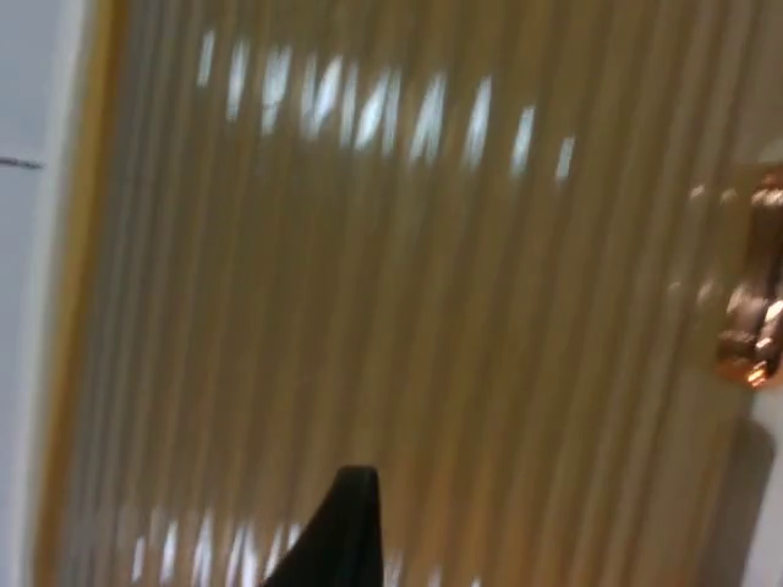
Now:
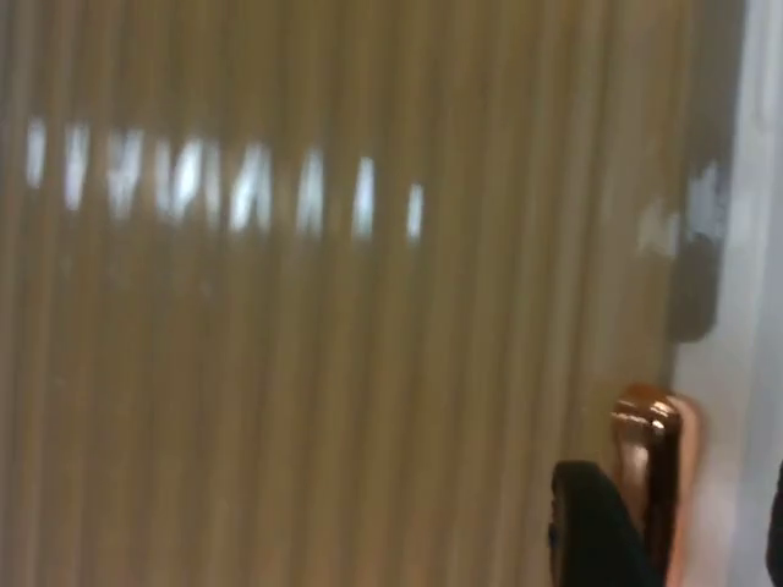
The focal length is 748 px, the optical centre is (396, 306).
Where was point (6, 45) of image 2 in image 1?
out of view
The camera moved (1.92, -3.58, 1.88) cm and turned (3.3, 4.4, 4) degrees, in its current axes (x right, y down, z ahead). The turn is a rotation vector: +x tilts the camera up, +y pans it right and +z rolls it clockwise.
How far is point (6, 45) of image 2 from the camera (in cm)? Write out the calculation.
Match in image 1: out of view, so can't triangulate
Estimated depth: about 15.4 cm
